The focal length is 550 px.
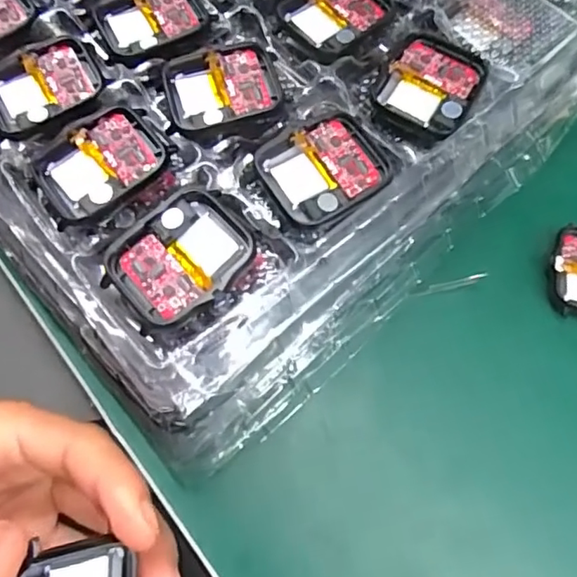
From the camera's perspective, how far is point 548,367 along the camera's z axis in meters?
0.258

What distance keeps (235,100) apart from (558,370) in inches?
7.42

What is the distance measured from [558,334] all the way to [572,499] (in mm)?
69

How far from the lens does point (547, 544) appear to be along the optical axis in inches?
9.35

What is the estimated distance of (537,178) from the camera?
27.1 centimetres

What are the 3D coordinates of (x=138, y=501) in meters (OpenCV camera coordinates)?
(-0.046, 0.063, 0.184)

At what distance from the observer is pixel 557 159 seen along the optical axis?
278 mm

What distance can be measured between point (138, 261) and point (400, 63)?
0.412ft

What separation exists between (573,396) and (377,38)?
0.595 ft

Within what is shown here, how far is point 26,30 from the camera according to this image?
218 millimetres

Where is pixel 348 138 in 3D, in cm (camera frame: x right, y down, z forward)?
(2.2, -5.7, 19.7)

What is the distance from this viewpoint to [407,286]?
0.253 meters

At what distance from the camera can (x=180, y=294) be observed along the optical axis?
0.592 ft

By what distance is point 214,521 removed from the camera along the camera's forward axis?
23.9 cm

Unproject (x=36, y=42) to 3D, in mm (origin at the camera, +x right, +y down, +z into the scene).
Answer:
(-102, -101, 216)

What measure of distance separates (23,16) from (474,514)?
0.280 metres

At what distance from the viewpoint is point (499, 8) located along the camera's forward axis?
0.759 ft
